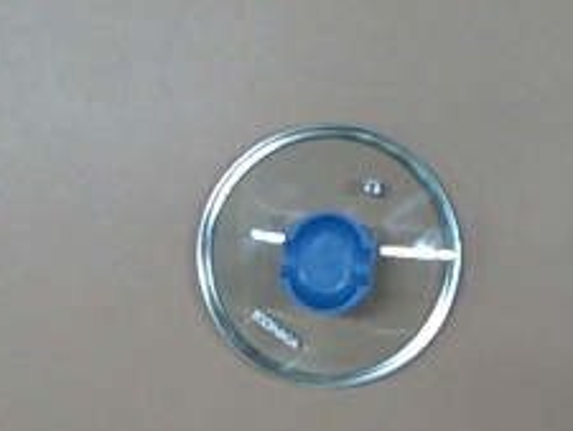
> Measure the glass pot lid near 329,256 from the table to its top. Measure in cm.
~5.8 centimeters
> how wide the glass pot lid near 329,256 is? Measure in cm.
~17.3 centimeters
